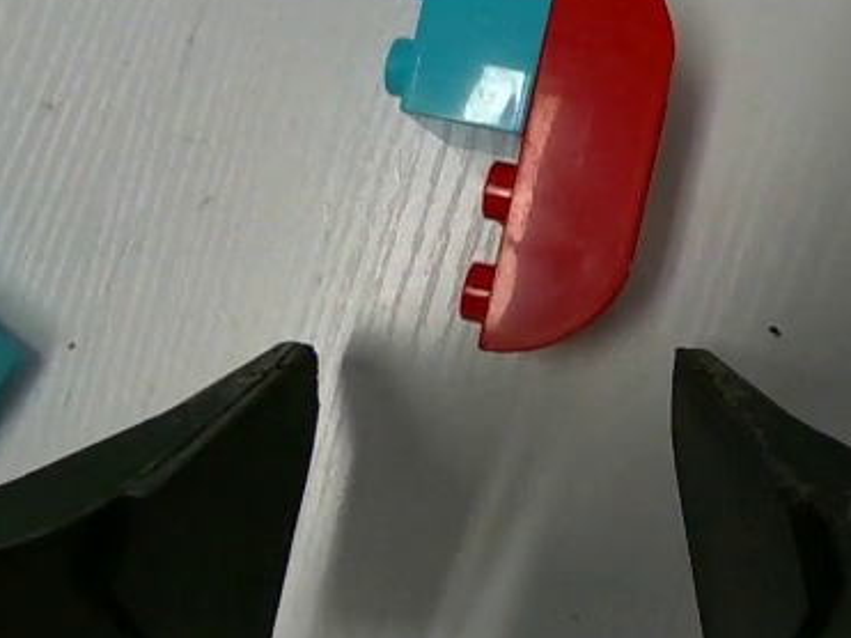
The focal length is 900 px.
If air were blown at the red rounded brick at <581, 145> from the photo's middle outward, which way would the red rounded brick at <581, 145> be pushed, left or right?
right
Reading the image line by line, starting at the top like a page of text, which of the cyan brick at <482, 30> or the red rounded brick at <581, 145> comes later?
the red rounded brick
